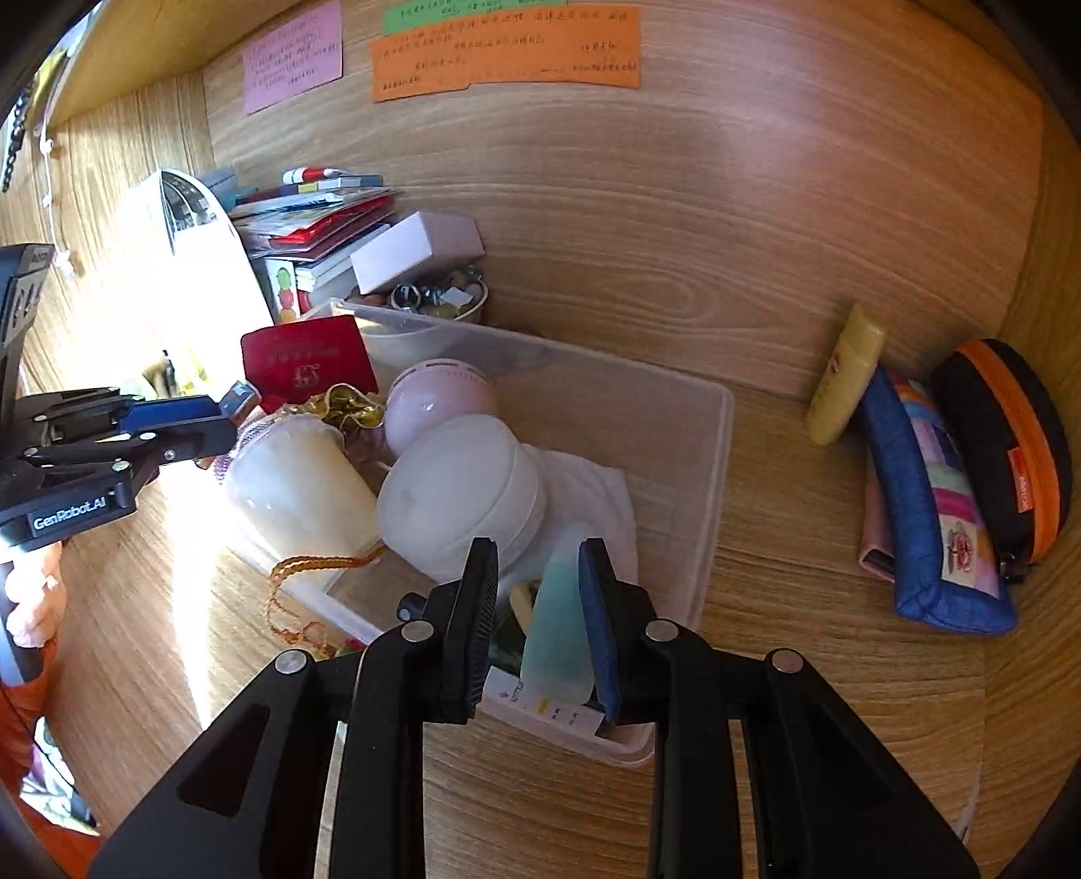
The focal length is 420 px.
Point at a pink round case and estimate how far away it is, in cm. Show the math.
Location: (436, 401)
Edges: (384, 420), (485, 377)
Apparent size = √((485 − 384)² + (420 − 377)²) = 110 px
Real size ≈ 5.5 cm
Depth = focal length × real size / apparent size = 420 × 5.5 / 110 = 21.0 cm
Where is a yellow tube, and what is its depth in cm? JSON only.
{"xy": [844, 378], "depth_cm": 21.3}
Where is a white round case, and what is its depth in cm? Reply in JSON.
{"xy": [459, 500], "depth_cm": 14.0}
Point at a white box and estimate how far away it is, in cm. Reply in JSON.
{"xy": [419, 249], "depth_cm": 23.8}
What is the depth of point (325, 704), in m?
0.061
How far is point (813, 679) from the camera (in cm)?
5.6
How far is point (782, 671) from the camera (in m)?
0.060
